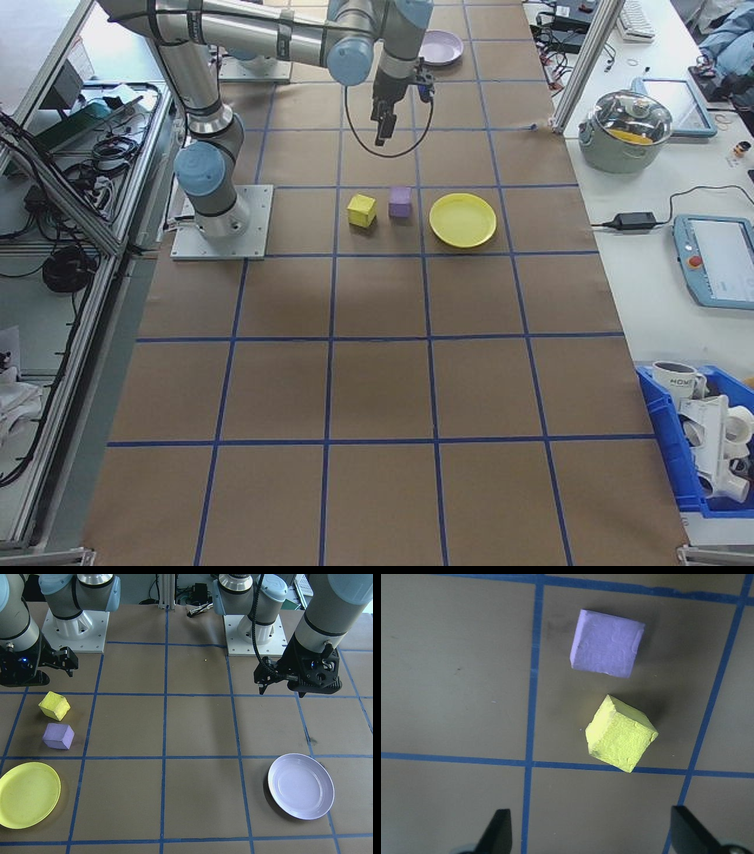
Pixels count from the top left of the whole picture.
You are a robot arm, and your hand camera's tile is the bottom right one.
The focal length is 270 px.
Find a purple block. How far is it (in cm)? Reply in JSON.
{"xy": [606, 643], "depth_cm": 27.5}
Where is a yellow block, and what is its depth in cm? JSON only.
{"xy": [621, 734], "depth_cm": 30.5}
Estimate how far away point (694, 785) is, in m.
0.420
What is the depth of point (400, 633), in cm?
32.2
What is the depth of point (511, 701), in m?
0.358
